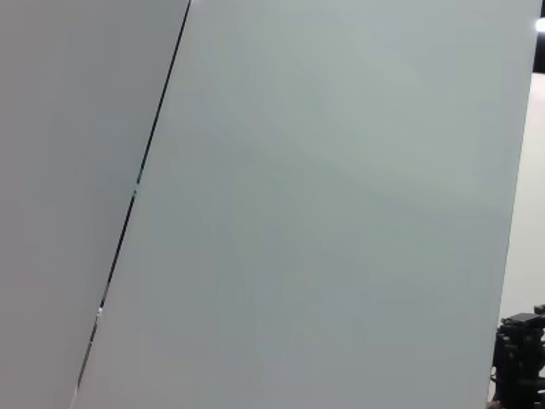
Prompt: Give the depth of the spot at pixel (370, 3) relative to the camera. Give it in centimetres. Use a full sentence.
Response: The camera depth at the spot at pixel (370, 3) is 94.4 centimeters.

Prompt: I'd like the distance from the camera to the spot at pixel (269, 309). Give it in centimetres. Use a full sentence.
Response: Seen from the camera, the spot at pixel (269, 309) lies at a depth of 86.0 centimeters.

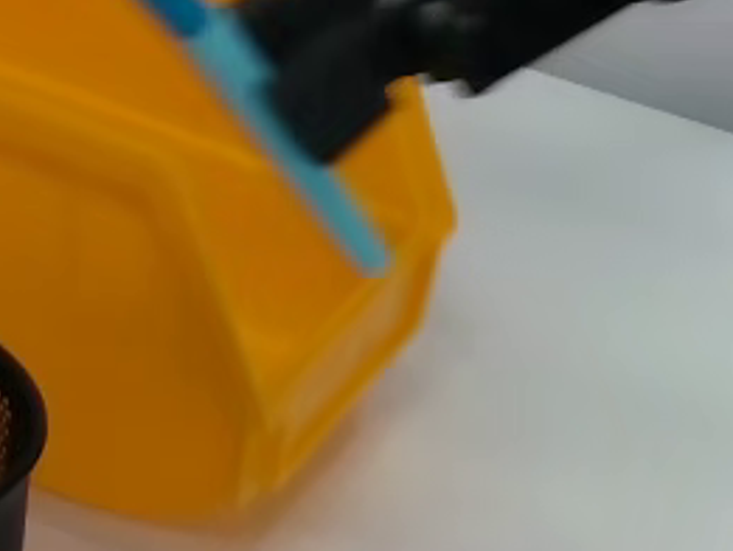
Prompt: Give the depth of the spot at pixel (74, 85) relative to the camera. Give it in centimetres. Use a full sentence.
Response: The camera depth at the spot at pixel (74, 85) is 56.3 centimeters.

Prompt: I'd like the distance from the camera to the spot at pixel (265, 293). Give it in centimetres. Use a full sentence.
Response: Seen from the camera, the spot at pixel (265, 293) lies at a depth of 56.4 centimeters.

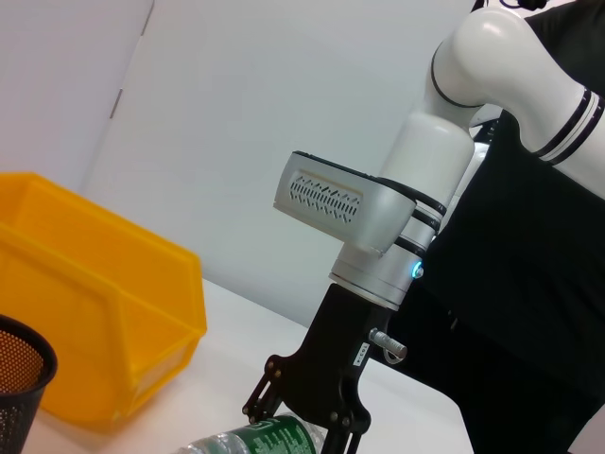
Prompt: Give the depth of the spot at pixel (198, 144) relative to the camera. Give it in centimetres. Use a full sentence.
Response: The camera depth at the spot at pixel (198, 144) is 83.4 centimeters.

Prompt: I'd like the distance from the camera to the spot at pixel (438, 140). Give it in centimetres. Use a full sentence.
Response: Seen from the camera, the spot at pixel (438, 140) lies at a depth of 41.5 centimeters.

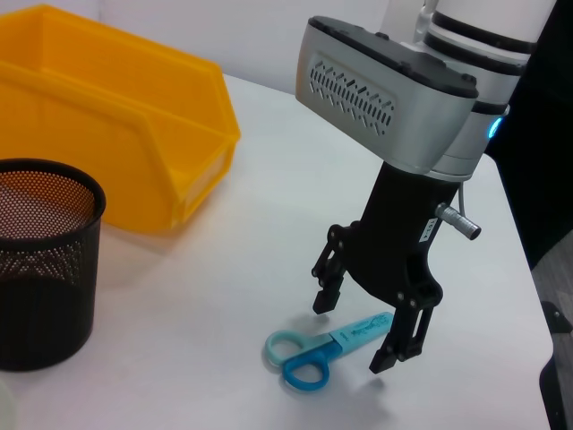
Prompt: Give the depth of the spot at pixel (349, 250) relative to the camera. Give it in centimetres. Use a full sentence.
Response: The camera depth at the spot at pixel (349, 250) is 36.4 centimeters.

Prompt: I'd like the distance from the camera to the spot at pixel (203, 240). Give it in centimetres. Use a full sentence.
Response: Seen from the camera, the spot at pixel (203, 240) lies at a depth of 48.2 centimeters.

